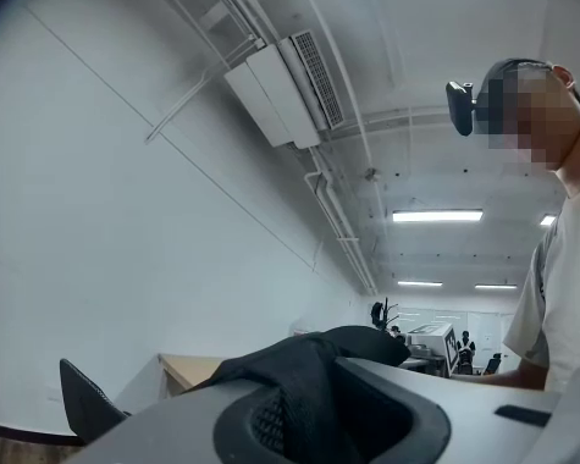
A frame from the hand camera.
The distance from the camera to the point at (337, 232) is 295 cm.
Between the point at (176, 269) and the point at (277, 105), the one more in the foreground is the point at (176, 269).
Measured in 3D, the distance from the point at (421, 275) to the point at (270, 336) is 564 cm.
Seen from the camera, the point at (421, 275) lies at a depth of 512 cm.
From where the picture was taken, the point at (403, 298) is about 524 cm away.
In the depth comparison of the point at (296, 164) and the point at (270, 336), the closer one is the point at (270, 336).
